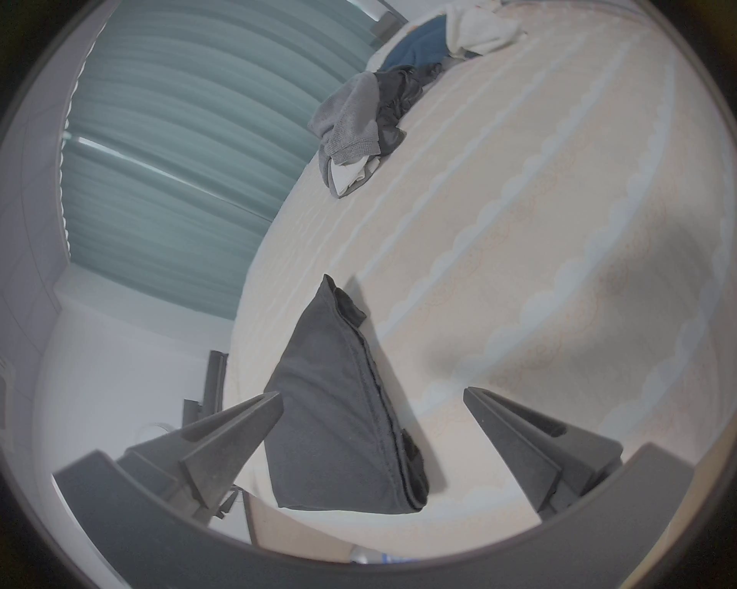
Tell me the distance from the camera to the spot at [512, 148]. 13 cm
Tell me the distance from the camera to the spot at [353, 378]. 18 cm
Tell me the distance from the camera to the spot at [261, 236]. 166 cm
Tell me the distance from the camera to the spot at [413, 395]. 14 cm
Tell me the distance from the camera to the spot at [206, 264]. 169 cm
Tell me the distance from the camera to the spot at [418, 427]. 13 cm
